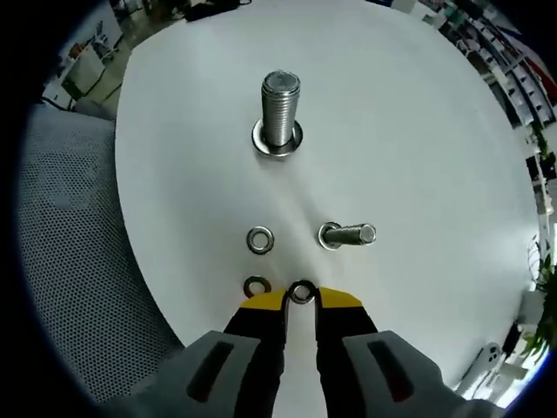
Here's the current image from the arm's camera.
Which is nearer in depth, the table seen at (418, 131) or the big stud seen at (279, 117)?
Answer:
The nearer one is the big stud.
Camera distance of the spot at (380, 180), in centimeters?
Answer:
About 14.2 cm from the camera.
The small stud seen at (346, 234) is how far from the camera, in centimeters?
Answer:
The depth is 8.8 cm.
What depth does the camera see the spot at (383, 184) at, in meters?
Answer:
0.141 m, roughly.
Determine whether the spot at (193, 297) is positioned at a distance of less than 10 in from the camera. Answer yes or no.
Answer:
yes
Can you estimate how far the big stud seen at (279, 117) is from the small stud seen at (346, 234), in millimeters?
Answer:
My estimate is 73 mm.
